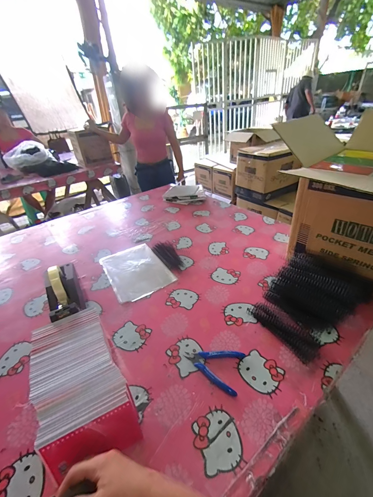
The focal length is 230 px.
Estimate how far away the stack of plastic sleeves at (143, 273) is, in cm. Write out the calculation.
Edges: (117, 298), (171, 271)
Actual size ≈ 20.1 cm
Size in pixels = √((171 − 117)² + (298 − 271)²) = 60 px
Depth = focal length × actual size ÷ size in pixels = 230 × 20.1 ÷ 60 = 77.0 cm
